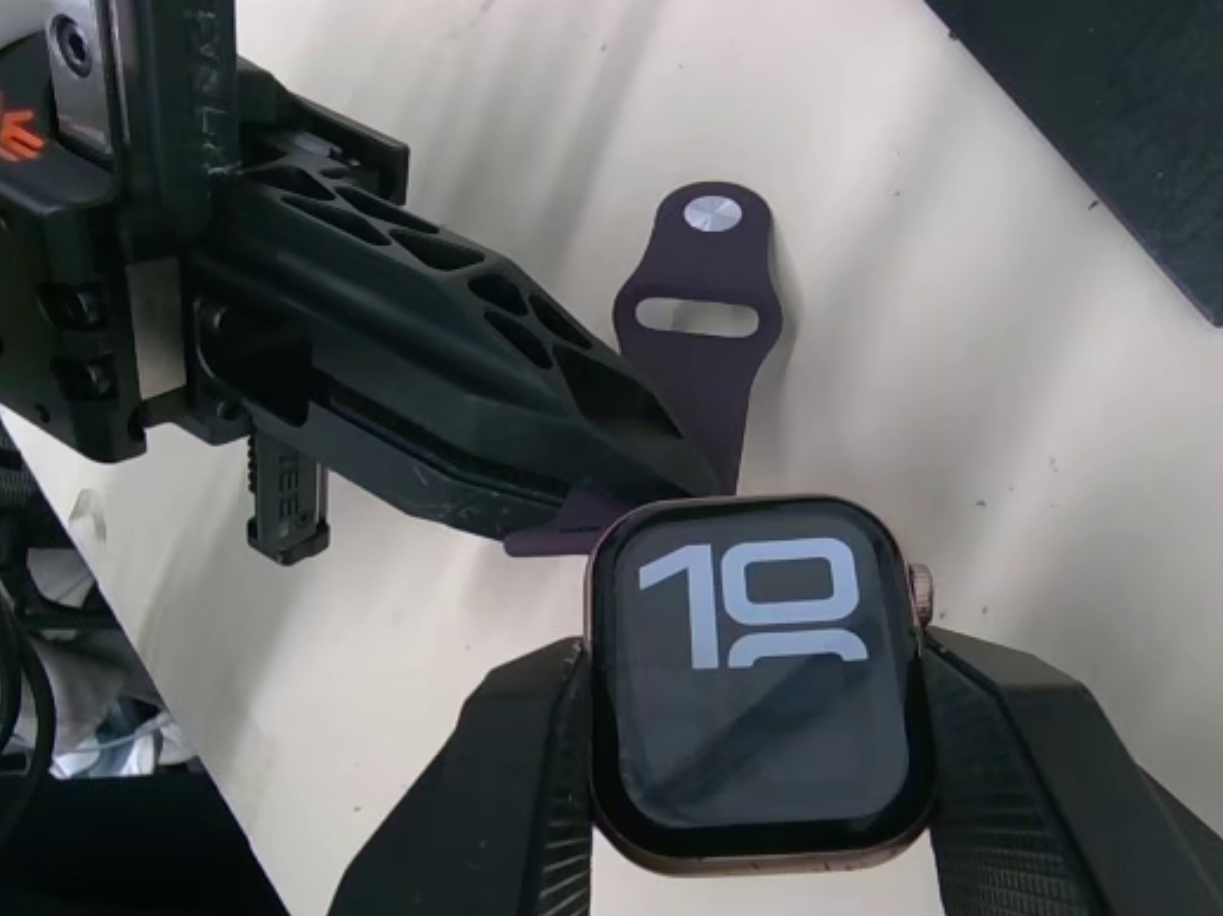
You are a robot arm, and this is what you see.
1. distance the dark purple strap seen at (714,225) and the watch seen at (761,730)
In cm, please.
11.4 cm
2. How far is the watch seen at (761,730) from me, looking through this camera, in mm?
88 mm
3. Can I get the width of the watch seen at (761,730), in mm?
32 mm
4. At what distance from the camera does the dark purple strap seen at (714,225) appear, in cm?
17.1 cm
